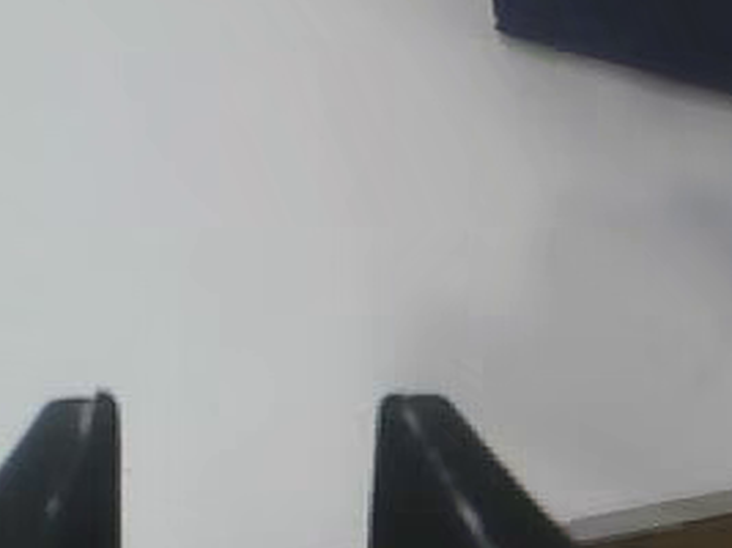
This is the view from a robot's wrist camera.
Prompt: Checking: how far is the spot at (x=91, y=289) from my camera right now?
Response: about 38.7 cm

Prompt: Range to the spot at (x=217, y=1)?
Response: about 44.0 cm

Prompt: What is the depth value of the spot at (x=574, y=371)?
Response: about 37.6 cm

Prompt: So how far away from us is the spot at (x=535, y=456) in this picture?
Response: about 36.4 cm

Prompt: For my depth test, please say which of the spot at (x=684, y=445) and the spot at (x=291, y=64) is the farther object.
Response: the spot at (x=291, y=64)

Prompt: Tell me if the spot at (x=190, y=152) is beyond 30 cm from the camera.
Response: yes

